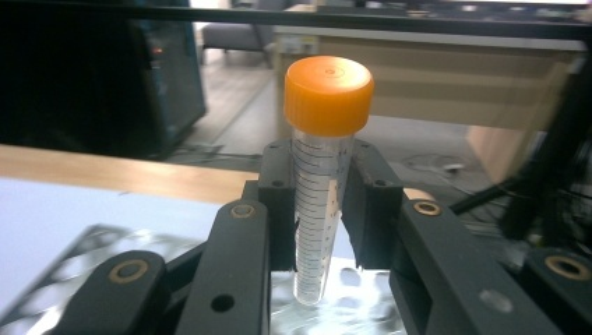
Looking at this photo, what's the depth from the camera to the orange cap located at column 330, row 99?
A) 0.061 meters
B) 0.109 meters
A

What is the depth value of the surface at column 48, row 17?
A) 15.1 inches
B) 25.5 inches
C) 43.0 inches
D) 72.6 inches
C

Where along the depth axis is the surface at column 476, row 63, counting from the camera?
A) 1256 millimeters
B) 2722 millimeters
A

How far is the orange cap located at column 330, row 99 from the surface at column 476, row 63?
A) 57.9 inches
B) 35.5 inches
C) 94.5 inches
A

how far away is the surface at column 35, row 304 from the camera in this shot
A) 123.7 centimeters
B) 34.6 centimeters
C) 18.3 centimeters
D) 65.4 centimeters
C

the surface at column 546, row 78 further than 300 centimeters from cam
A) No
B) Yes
A

